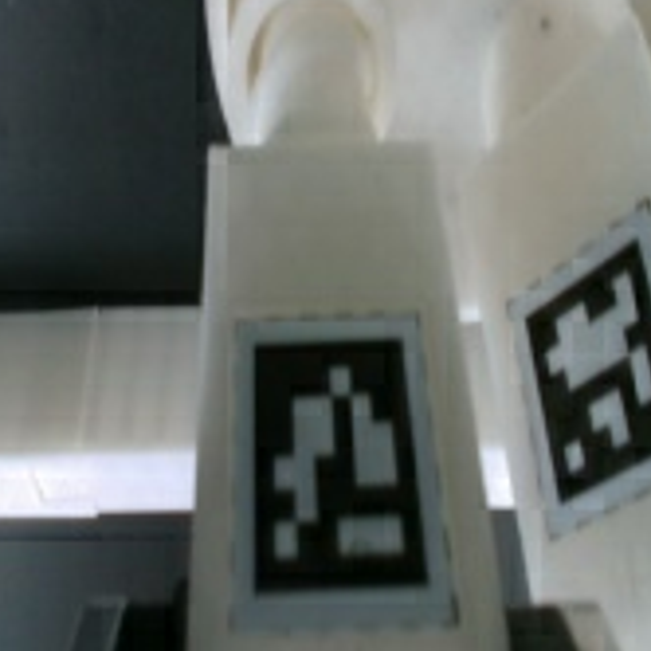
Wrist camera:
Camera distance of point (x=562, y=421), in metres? Around 0.111m.
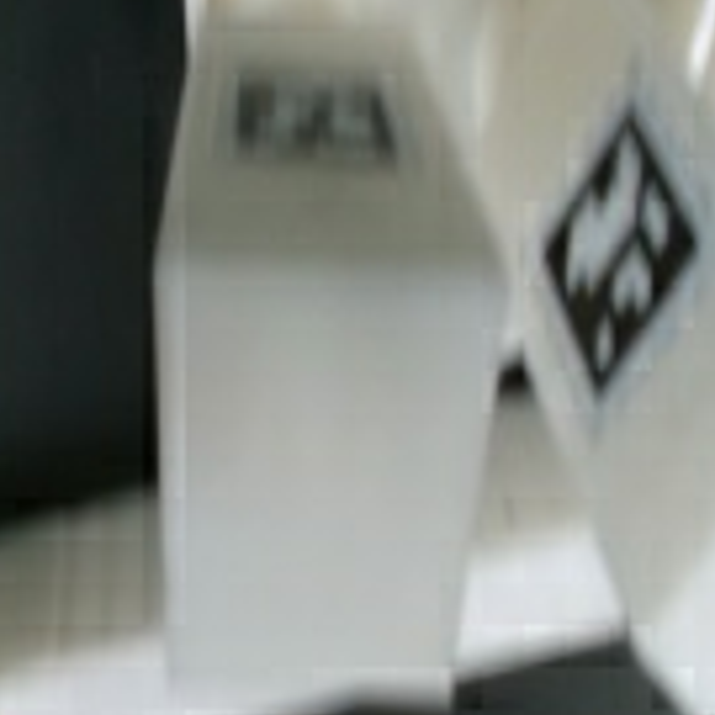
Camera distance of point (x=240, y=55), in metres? Around 0.123m.
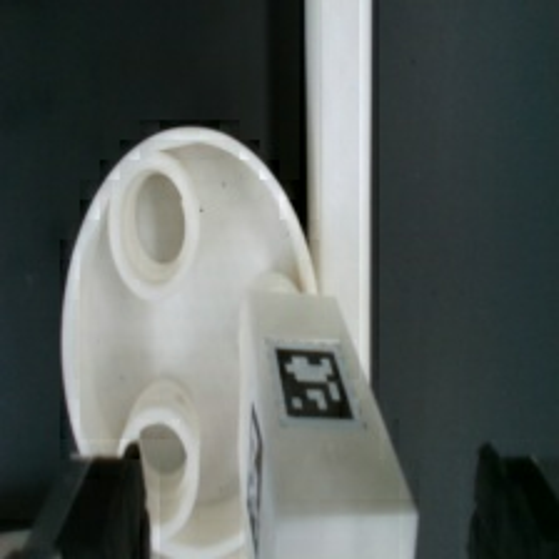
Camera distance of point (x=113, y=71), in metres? Around 0.172m.
